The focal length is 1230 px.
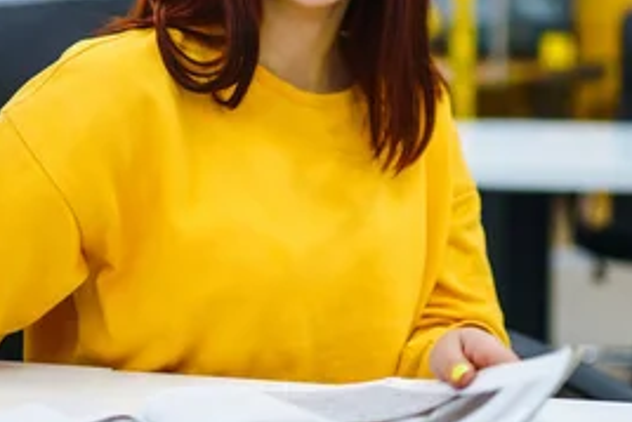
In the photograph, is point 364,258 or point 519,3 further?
point 519,3

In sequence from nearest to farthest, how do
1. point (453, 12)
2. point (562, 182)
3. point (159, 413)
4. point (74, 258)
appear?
1. point (159, 413)
2. point (74, 258)
3. point (562, 182)
4. point (453, 12)

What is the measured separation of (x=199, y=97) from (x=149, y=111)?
0.06m

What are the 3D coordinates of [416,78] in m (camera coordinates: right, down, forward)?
(0.11, -0.14, 1.29)

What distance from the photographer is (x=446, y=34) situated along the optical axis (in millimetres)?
5812

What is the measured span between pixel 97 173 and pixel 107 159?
16 mm

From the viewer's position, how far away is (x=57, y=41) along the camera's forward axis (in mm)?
1468

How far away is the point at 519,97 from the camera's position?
19.5 ft

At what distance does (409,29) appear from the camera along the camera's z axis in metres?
1.29

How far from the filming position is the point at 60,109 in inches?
44.4

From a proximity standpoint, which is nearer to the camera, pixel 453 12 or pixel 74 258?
pixel 74 258

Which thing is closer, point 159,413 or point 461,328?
point 159,413

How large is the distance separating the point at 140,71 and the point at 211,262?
0.19 meters

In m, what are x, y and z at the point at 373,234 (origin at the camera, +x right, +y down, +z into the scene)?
(0.06, 0.02, 1.22)

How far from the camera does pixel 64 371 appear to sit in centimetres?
114

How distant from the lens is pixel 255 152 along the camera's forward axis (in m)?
1.19

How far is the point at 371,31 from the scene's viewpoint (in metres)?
1.30

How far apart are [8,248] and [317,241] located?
289mm

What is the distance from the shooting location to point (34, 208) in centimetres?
110

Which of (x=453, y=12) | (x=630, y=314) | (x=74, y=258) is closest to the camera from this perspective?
(x=74, y=258)

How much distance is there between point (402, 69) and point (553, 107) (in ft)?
15.7

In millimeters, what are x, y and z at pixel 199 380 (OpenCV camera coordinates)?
(-102, 148, 1096)

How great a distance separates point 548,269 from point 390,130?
6.36 ft
